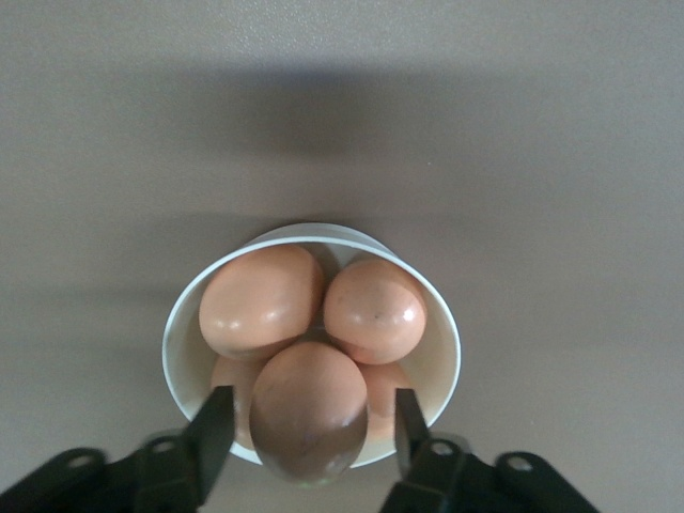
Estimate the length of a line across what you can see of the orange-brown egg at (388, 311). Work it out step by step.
Real size: about 3.9 cm
Endpoints: (324, 311), (425, 311)
Size in the image = 425 - 324 = 101 px
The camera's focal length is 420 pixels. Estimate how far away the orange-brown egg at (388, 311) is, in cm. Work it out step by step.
Depth = focal length * real size / size in the image = 420 * 3.9 / 101 = 16.2 cm
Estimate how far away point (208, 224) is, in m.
0.19
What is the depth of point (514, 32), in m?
0.16
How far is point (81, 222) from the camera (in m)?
0.19
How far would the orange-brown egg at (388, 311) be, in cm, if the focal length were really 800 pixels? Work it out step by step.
Depth = focal length * real size / size in the image = 800 * 3.9 / 101 = 30.9 cm
